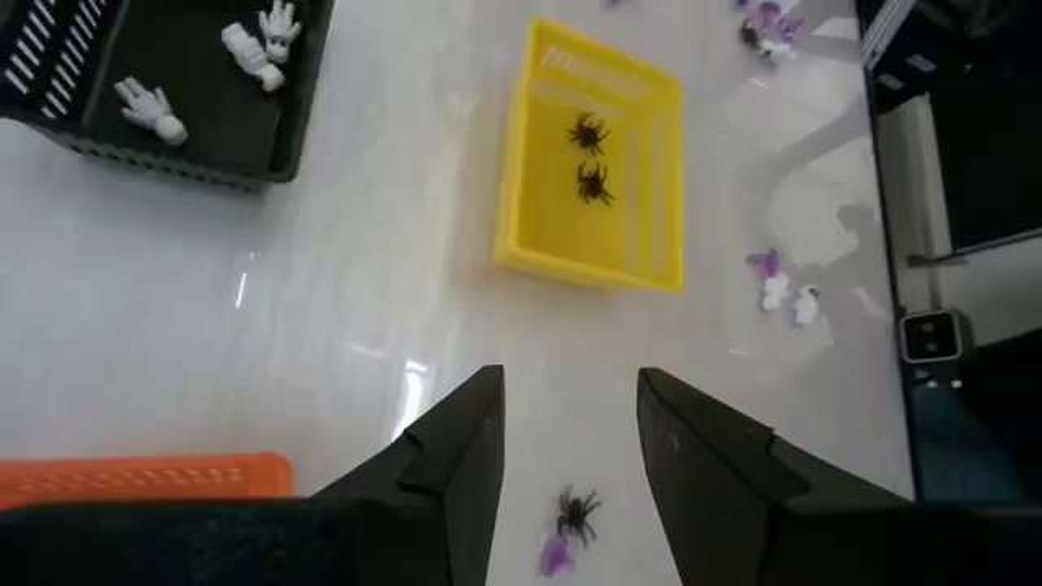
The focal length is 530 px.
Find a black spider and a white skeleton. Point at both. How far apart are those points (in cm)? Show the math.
Black spider: pixel (577, 510), depth ≈ 31.0 cm
White skeleton: pixel (147, 113), depth ≈ 25.1 cm
Gap in the image plane ≈ 30.1 cm
Depth gap = 31.0 − 25.1 = 5.9 cm
Distance = √(gap in the image plane² + depth gap²) = √(30.1² + 5.9²) = 30.7 cm
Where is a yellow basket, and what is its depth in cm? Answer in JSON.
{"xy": [588, 243], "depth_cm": 35.5}
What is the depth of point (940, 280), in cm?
215.5
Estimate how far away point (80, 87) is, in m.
0.243
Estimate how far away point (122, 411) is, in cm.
23.1
